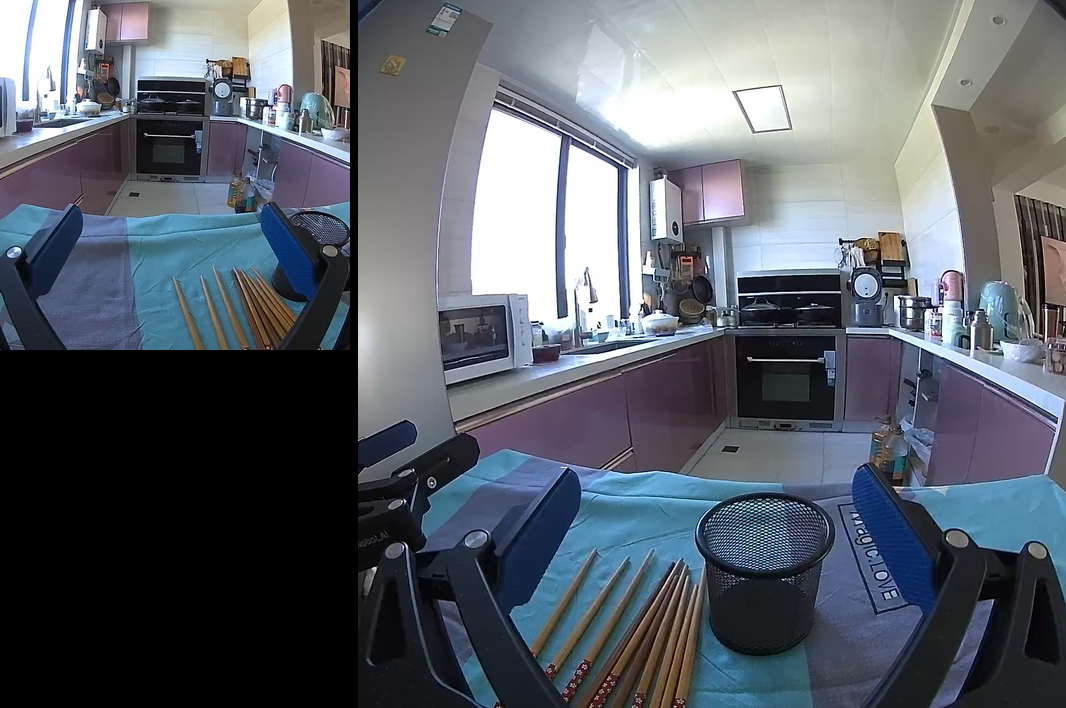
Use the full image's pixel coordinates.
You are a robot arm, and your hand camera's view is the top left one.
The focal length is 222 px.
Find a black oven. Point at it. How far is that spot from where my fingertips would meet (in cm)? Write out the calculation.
Where the fingertips would meet: at (169, 200), depth ≈ 13.1 cm
Black oven: at (170, 146), depth ≈ 251.7 cm
Forward = object depth − fingertip depth = 251.7 − 13.1 = 238.6 cm
Right of the fingertips ≈ 0.3 cm
Down from the fingertips ≈ 0.4 cm
Distance = √(forward² + right² + down²) = √(238.6² + 0.3² + 0.4²) = 238.6 cm
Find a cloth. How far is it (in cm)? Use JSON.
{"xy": [168, 245], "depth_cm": 30.9}
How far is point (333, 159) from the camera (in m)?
0.795
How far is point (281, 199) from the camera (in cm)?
133.1
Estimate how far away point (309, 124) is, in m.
1.286
